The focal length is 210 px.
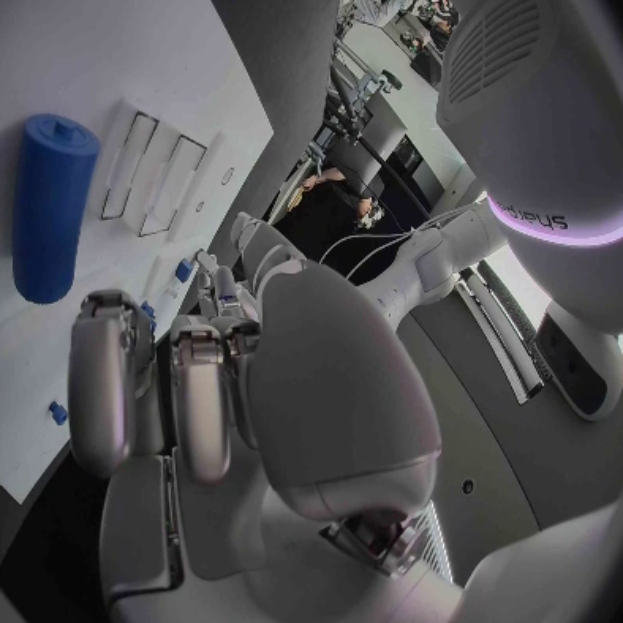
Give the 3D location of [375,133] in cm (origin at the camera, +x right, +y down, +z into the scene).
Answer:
(54.7, -111.3, 144.7)

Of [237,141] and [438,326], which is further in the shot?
[438,326]

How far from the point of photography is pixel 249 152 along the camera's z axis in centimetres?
25.8

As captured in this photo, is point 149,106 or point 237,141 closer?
point 149,106

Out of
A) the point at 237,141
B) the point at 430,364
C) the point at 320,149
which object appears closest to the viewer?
the point at 237,141

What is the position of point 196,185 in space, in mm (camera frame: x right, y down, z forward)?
(-112, -100, 177)

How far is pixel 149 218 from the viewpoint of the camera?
0.118 m

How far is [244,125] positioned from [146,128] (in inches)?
6.05

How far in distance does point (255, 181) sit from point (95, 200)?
385 mm

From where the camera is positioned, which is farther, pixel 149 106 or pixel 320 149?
pixel 320 149

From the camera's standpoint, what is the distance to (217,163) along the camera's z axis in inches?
7.53

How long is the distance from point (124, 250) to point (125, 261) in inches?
0.53

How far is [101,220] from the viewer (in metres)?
0.086

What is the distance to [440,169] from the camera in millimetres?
3141

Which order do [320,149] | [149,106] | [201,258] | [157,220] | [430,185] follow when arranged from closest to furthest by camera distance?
[149,106] < [157,220] < [201,258] < [320,149] < [430,185]

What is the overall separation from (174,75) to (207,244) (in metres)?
0.271

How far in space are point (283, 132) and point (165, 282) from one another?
315 mm

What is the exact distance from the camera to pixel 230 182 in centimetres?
25.9

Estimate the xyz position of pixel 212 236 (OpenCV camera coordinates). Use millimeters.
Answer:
(-166, -102, 328)

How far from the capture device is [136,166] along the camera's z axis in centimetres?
8.3

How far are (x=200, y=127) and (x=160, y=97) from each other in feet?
0.183

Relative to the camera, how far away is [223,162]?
0.203 m

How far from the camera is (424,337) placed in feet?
7.302
